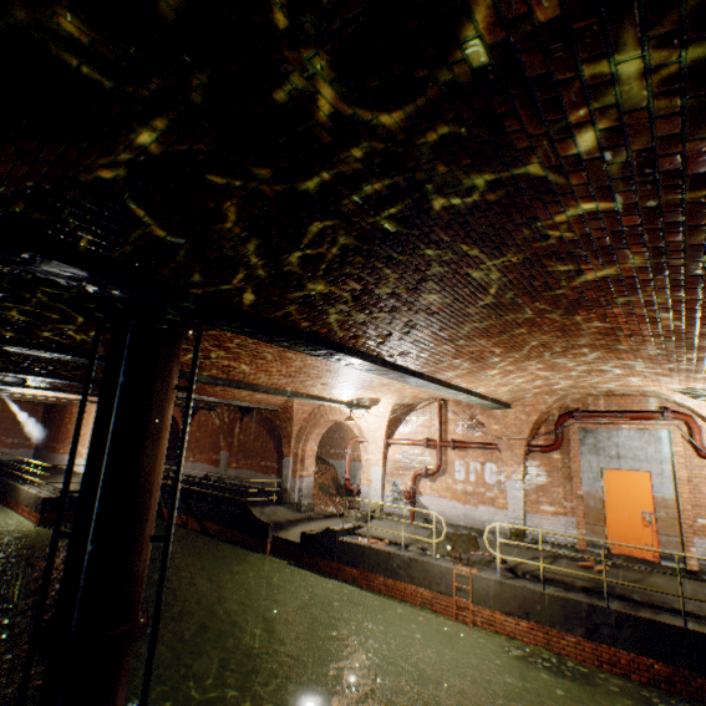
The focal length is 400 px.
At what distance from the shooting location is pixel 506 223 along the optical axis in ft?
10.3

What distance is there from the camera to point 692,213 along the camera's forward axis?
258 cm

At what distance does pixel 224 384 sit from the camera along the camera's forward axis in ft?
32.9

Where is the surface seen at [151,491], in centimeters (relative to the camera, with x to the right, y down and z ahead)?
(-284, 194, 555)

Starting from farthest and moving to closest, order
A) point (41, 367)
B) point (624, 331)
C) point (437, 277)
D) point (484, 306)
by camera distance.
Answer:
point (41, 367)
point (624, 331)
point (484, 306)
point (437, 277)

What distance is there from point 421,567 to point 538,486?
415cm

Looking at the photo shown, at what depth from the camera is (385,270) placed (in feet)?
13.4

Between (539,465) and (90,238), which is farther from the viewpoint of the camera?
(539,465)

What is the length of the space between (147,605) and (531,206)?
22305 mm

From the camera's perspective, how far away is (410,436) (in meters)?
14.8

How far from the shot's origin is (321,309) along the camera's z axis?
479cm

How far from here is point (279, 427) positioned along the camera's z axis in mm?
18567

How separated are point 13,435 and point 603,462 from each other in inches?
1283

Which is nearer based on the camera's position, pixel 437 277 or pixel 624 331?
pixel 437 277

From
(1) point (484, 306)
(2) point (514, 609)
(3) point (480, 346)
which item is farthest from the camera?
(2) point (514, 609)

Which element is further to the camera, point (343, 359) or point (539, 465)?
point (539, 465)

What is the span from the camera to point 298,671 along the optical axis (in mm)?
12946

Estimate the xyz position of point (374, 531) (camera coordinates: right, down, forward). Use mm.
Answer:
(724, 6148, 13840)

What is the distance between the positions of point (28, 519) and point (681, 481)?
24302mm

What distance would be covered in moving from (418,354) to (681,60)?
5.25 m

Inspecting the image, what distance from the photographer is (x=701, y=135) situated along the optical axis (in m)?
1.95

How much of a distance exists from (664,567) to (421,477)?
6.74 meters

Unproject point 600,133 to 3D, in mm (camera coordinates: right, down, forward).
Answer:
(1276, -1131, 2081)
